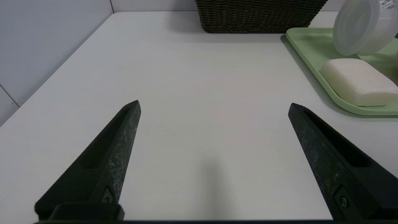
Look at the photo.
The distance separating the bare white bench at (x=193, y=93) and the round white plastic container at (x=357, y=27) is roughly 11.5 inches.
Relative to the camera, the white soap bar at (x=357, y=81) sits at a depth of 10.0 inches.
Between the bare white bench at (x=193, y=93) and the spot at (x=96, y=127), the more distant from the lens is the bare white bench at (x=193, y=93).
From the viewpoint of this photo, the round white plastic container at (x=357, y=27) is 12.7 inches away.
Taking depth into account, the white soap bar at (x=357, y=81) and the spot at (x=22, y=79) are 18.0 inches apart.
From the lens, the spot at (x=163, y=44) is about 16.1 inches away.
